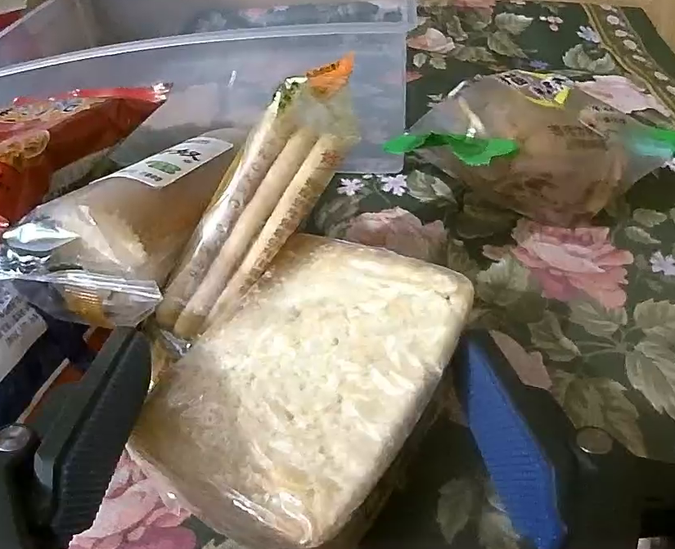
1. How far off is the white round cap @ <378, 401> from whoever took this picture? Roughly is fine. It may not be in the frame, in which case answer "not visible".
not visible
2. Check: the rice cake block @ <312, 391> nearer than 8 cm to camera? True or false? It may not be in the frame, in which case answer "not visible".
false
